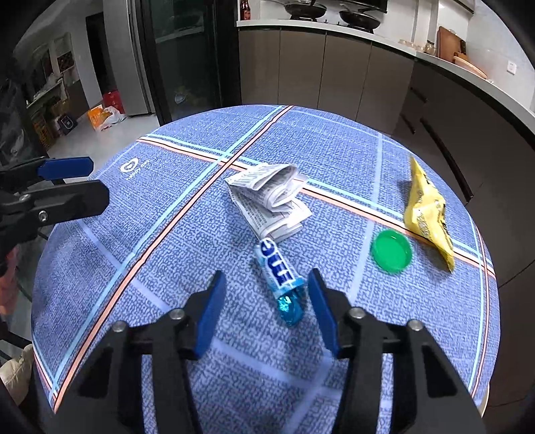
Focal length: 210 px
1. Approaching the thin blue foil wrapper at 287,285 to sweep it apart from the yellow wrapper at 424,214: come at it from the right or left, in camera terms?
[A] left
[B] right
[B]
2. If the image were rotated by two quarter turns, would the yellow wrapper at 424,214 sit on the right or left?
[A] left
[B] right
[A]
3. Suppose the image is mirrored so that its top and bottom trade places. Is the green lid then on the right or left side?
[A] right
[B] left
[A]
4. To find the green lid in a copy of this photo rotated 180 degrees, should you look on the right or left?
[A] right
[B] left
[B]
